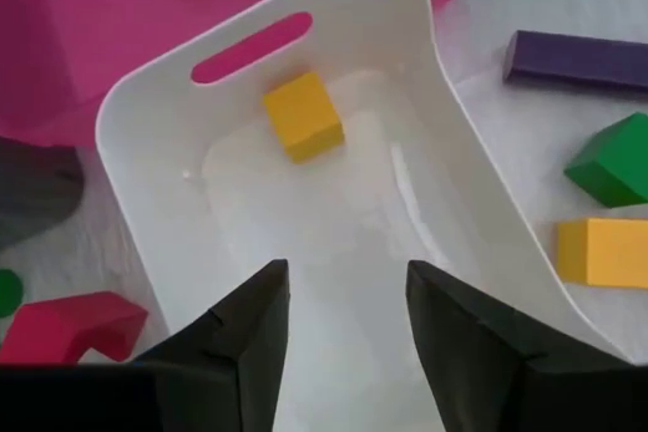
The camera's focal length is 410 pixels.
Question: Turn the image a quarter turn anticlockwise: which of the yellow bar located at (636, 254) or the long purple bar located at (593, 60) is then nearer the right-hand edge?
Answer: the yellow bar

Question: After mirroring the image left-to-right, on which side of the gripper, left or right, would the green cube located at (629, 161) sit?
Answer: left

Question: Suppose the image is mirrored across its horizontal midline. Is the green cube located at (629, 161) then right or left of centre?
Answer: right

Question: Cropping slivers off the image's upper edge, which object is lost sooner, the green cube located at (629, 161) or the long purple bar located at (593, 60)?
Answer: the long purple bar

